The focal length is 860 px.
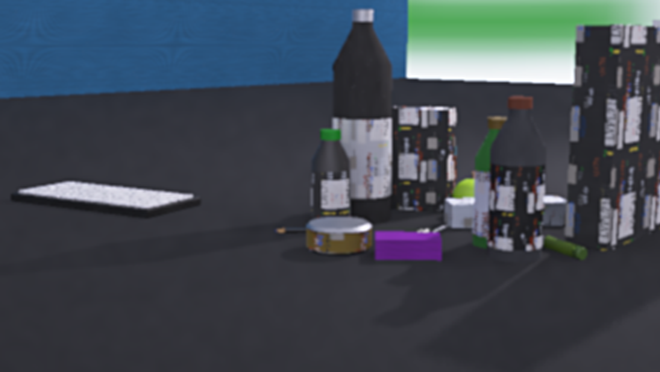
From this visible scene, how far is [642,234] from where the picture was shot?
1.194 meters

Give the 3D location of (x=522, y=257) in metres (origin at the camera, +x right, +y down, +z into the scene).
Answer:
(0.237, 0.088, 1.056)

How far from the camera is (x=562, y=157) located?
2040 millimetres

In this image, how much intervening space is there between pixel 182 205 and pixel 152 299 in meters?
0.499

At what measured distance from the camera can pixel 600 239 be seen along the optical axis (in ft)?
3.661

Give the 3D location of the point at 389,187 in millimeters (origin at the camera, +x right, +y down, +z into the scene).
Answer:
(89, 3, 1297)

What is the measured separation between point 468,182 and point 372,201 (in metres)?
0.158

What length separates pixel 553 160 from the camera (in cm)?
198.7

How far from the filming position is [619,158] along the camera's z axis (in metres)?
1.108

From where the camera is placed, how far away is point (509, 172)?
1.043 metres

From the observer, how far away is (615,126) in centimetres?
108.7

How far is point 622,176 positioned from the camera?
1.122 metres

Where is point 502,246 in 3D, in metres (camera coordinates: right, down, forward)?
(0.214, 0.075, 1.060)

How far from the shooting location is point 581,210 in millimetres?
1129
